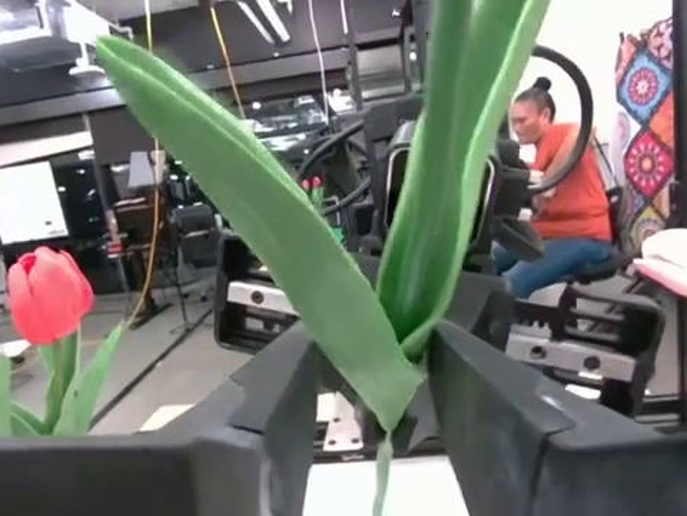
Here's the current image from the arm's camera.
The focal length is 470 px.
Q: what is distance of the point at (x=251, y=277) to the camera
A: approx. 8.2 inches
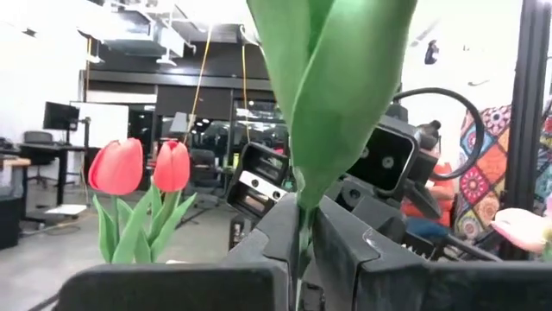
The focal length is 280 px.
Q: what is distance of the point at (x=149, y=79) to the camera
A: approx. 183.2 inches
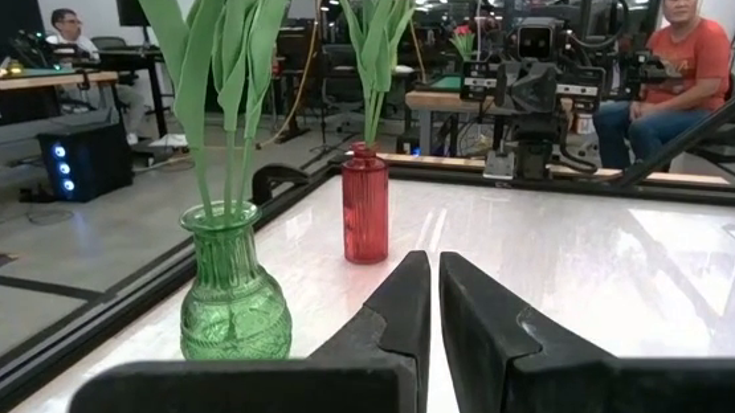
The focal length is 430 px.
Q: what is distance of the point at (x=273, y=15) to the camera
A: approx. 8.9 inches
